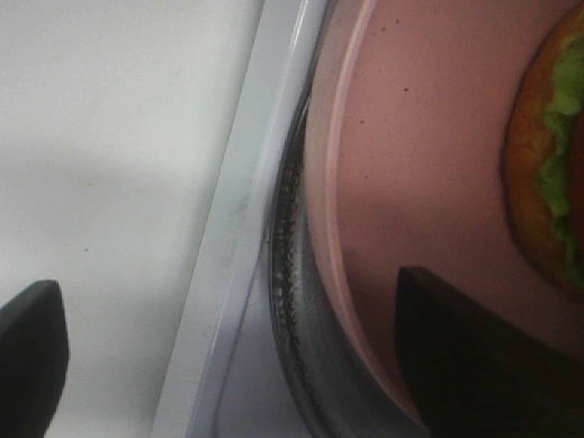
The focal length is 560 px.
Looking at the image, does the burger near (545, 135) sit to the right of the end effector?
Yes.
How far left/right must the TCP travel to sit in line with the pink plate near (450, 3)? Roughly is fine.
Right by 7 cm.
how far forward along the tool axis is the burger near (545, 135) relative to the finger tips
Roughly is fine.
Approx. 5 cm.
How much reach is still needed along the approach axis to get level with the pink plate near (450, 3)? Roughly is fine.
Approx. 6 cm.
